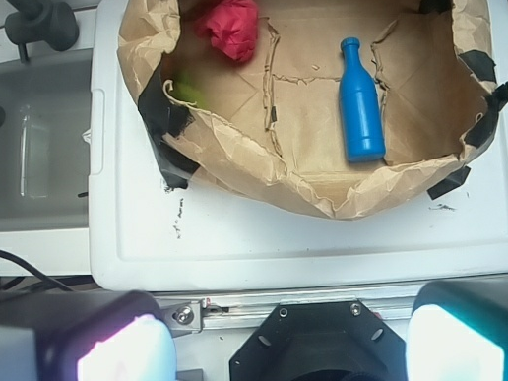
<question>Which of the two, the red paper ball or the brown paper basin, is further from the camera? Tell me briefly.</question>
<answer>Looks like the red paper ball.</answer>
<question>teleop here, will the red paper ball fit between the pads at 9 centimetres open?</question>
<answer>Yep</answer>
